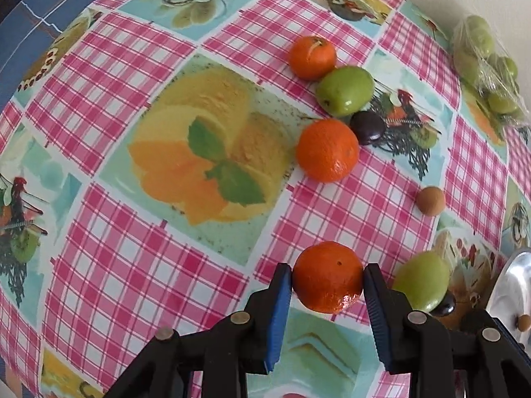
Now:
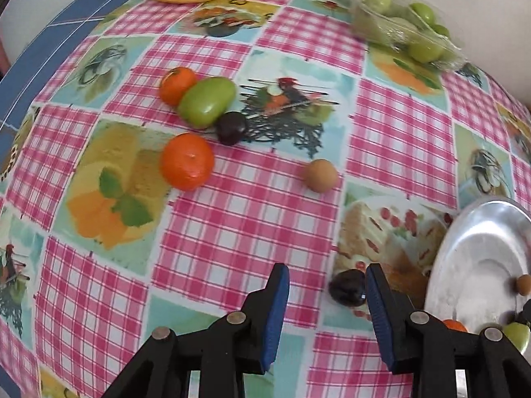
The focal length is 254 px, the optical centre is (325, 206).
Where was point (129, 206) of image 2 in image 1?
[234, 177]
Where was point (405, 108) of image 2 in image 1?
[482, 153]
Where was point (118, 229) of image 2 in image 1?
[213, 202]
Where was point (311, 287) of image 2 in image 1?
hidden
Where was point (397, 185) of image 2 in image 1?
[469, 221]
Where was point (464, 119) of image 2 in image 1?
[515, 174]
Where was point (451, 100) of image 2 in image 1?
[510, 153]
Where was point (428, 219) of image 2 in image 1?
[482, 255]
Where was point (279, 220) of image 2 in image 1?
[391, 232]
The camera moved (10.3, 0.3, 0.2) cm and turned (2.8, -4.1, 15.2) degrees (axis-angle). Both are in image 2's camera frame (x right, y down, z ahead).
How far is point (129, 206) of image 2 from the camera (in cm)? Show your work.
Same point in image 1: (234, 177)
Lens distortion: too large to triangulate
Estimated depth ~ 15.3 cm
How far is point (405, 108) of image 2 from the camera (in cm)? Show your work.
Same point in image 1: (482, 153)
Lens distortion: too large to triangulate
Estimated depth ~ 25.7 cm
